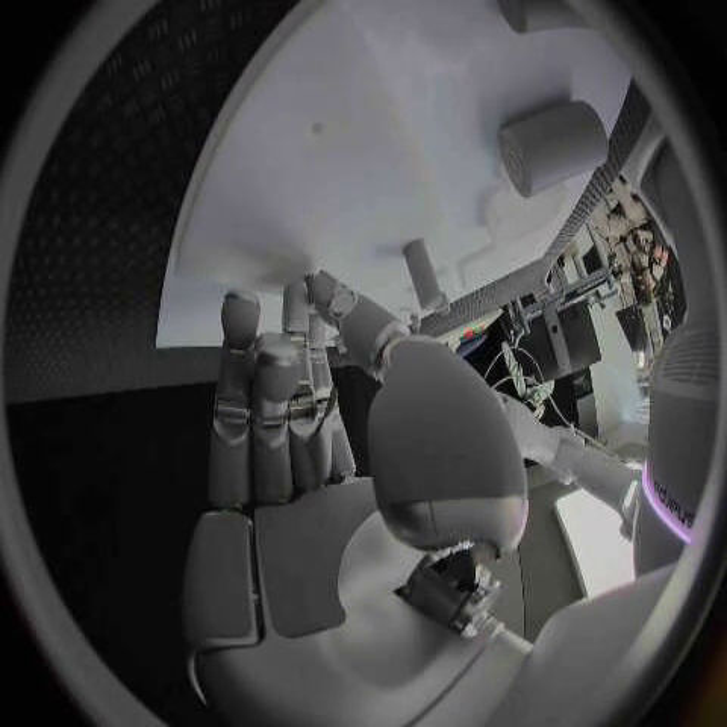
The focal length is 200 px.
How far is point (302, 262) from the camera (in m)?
0.112
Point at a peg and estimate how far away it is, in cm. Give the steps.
Position in the image: (421, 274)
Edge pixels: (410, 243), (436, 310)
Apparent size = √((436 - 410)² + (310 - 243)²) = 72 px
True size ≈ 4.1 cm
Distance = focal length · true size / apparent size = 200 · 4.1 / 72 = 11.4 cm
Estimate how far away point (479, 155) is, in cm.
7.9
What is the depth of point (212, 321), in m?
0.133
